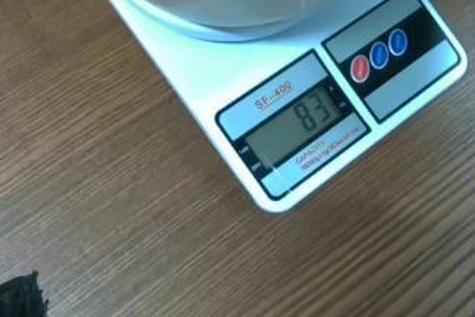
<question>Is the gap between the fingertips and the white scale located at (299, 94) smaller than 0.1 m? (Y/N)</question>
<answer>N</answer>
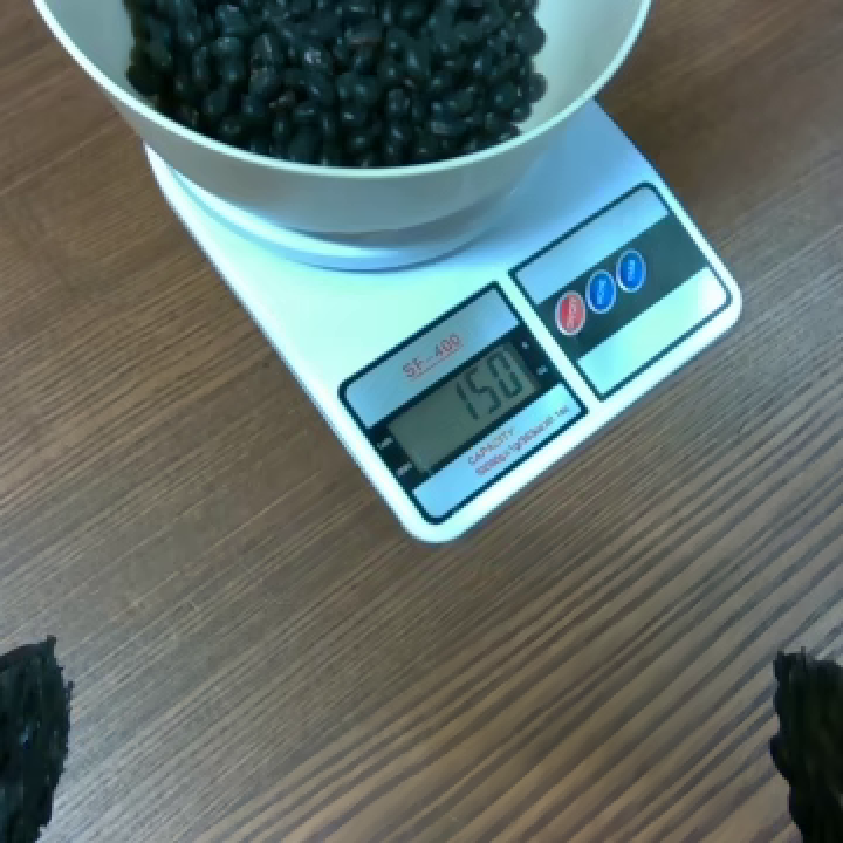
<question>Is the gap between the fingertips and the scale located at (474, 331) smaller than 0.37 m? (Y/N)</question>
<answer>Y</answer>
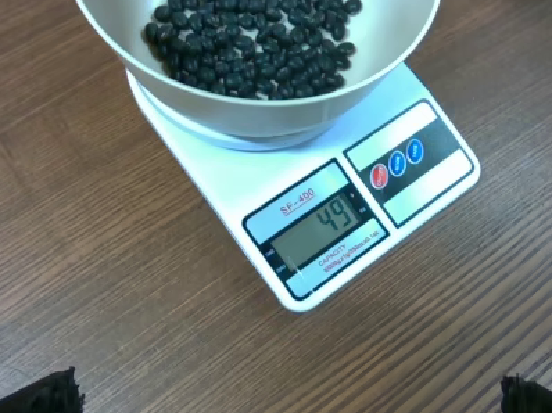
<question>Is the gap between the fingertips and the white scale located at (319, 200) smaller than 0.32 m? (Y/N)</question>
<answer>Y</answer>
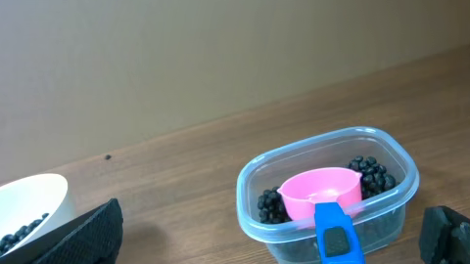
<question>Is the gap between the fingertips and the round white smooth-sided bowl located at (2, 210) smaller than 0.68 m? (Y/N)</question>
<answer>Y</answer>
